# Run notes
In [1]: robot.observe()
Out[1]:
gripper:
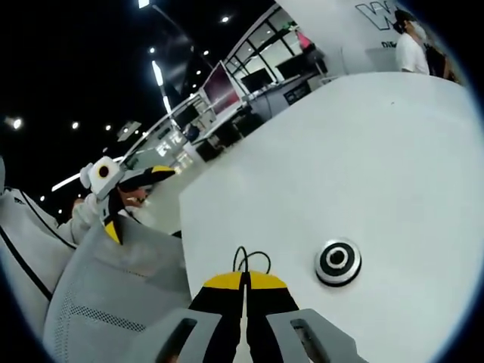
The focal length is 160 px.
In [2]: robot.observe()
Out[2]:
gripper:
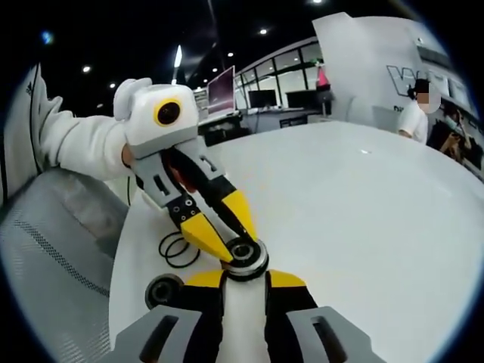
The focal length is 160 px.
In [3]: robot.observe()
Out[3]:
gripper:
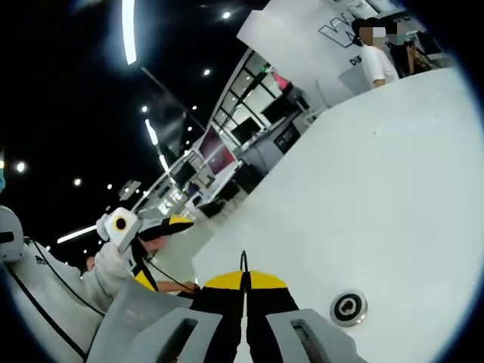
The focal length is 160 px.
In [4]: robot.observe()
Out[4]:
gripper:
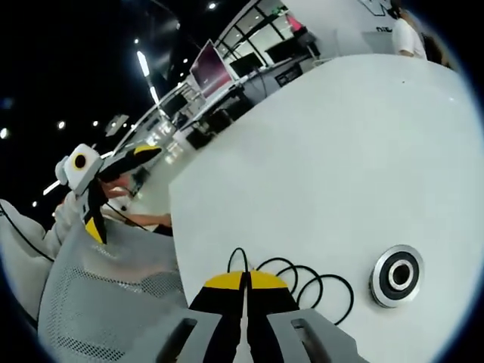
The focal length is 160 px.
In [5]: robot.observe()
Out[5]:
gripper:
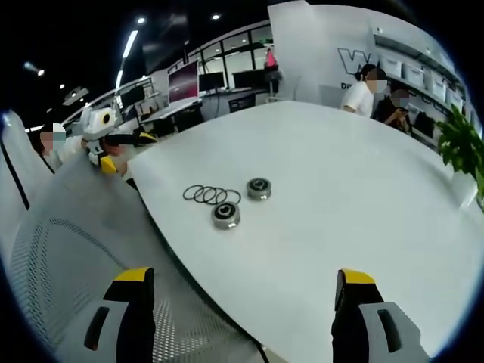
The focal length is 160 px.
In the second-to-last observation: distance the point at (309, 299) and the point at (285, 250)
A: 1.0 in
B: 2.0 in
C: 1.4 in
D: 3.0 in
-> B
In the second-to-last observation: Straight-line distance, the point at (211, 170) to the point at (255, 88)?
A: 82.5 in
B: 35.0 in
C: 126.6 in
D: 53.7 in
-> A
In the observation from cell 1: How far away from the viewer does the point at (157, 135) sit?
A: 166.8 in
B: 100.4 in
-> A
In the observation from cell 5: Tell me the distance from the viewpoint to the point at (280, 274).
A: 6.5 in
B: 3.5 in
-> A
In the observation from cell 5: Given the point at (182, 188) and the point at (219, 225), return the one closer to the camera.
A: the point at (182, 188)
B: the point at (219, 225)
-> B
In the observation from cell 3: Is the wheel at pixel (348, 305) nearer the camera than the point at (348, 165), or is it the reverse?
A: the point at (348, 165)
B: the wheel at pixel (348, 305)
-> B
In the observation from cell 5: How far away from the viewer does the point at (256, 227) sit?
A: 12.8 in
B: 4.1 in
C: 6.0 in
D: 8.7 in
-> D
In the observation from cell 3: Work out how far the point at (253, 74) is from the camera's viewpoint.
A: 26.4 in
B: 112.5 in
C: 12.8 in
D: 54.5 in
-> B
